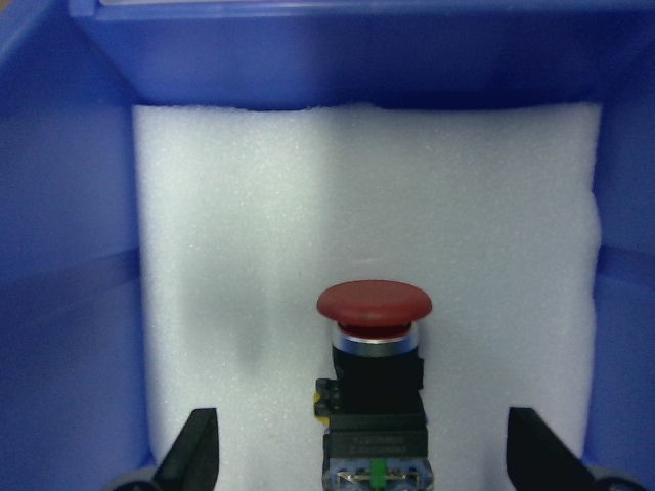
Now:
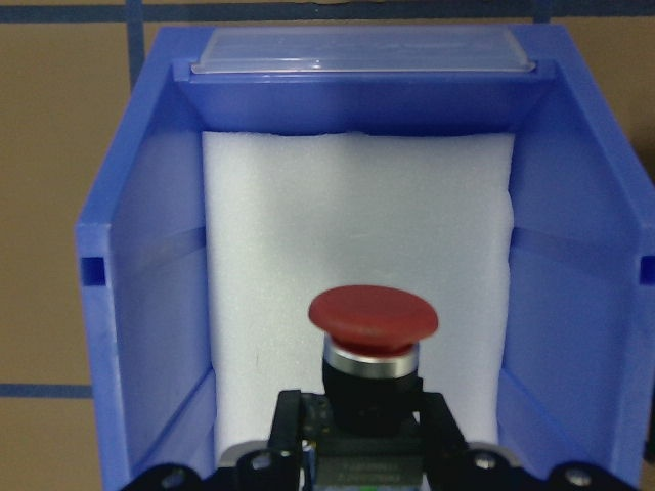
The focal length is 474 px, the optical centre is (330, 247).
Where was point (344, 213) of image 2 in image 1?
[345, 226]
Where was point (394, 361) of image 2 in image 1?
moved
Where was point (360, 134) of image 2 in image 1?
[368, 108]
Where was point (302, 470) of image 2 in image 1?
on the gripper
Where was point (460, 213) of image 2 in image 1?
[519, 225]
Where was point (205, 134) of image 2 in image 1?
[136, 110]
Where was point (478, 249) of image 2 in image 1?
[547, 278]
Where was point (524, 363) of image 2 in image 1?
[630, 459]
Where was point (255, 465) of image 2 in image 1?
on the gripper
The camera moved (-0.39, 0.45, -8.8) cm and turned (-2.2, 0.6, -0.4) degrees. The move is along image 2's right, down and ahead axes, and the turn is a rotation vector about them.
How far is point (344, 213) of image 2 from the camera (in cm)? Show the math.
Same point in image 1: (345, 226)
Lens distortion: small
Without the rotation = (345, 226) rotated by (2.2, -0.6, 0.4) degrees = (340, 208)
Parallax in y = 208 - 213 = -5 px, too small to triangulate
Depth ≈ 26.5 cm
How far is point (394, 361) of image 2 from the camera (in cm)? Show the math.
Same point in image 1: it moved, so can't triangulate
Depth ≈ 13.1 cm
